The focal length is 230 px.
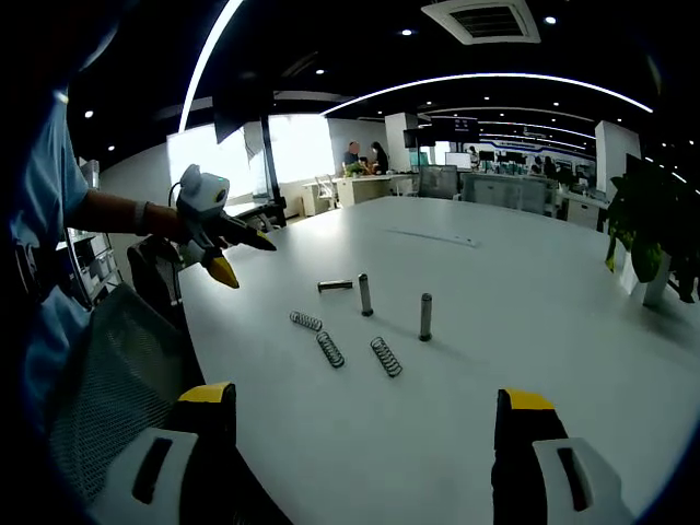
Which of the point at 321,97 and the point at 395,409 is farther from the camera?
the point at 321,97

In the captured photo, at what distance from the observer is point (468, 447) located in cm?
13.5

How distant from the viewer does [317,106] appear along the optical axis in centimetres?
391.8

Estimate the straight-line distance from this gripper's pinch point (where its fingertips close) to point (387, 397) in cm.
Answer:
9.2

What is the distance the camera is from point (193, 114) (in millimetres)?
2470

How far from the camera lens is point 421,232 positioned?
607 millimetres

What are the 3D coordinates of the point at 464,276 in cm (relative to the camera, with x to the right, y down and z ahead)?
(18.4, -0.2, 37.8)

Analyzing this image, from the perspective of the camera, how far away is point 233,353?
10.55 inches

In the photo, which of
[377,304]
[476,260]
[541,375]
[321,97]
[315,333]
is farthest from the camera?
[321,97]

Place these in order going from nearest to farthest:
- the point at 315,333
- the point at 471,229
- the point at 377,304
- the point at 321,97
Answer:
the point at 315,333 → the point at 377,304 → the point at 471,229 → the point at 321,97

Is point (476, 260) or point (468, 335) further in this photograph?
point (476, 260)

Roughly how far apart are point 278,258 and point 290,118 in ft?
15.134

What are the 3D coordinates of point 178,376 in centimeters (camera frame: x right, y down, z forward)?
(-24.7, 13.6, 22.5)

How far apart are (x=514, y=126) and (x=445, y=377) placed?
6576 mm

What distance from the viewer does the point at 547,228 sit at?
57.6 centimetres

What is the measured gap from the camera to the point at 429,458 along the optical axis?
0.136 metres

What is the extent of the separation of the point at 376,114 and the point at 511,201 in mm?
5253

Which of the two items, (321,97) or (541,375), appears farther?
(321,97)

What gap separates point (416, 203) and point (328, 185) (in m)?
3.499

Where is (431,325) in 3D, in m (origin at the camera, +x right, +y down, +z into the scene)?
(0.092, 0.061, 0.282)

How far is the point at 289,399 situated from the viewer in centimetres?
20.4

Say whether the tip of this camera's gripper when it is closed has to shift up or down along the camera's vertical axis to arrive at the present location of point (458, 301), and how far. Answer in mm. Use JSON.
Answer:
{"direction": "up", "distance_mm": 27}

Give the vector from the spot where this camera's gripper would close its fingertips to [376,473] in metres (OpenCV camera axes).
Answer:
(0.009, 0.088, 0.006)

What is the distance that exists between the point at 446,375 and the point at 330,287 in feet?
0.796

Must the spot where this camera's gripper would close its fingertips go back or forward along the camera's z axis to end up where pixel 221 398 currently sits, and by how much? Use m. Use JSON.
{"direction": "back", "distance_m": 0.047}

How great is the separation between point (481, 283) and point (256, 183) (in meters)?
1.144

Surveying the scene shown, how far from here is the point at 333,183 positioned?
12.908 ft
